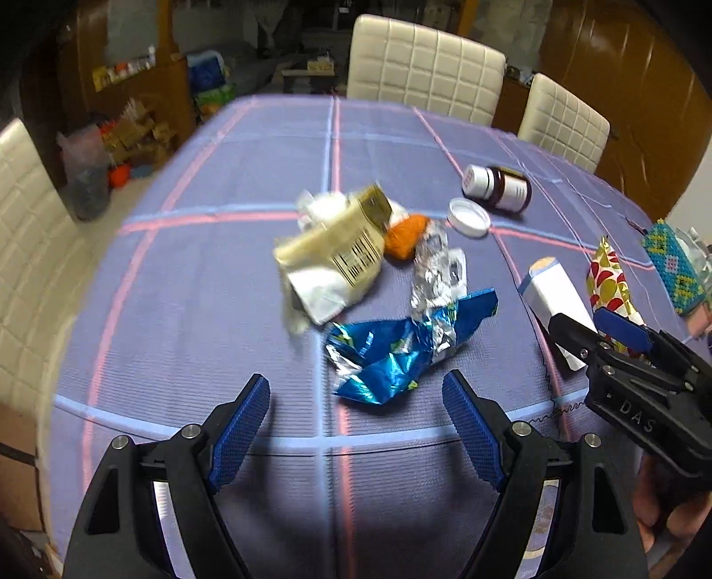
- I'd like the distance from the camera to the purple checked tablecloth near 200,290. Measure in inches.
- 6.1 in
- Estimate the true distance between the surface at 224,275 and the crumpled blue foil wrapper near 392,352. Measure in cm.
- 11.7 cm
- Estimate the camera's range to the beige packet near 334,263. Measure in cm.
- 14.0 cm
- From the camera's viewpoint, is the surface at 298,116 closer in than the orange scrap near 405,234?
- no
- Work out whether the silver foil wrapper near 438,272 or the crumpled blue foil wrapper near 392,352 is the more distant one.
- the silver foil wrapper
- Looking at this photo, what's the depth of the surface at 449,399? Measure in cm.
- 10.8 cm
